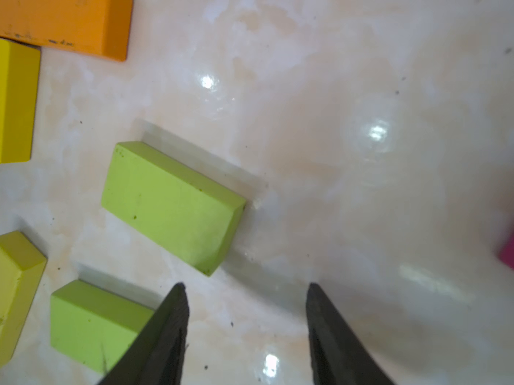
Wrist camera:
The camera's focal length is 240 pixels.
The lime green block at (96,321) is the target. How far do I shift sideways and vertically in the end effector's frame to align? 7.4 centimetres to the left / 2.6 centimetres down.
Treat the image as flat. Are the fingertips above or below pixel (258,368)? Above.
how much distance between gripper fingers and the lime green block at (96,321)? ~7.9 centimetres.
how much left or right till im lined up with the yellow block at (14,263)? 13.2 centimetres to the left.
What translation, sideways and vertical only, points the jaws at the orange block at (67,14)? 8.2 centimetres to the left / 9.5 centimetres up.
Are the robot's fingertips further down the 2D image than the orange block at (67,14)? Yes.
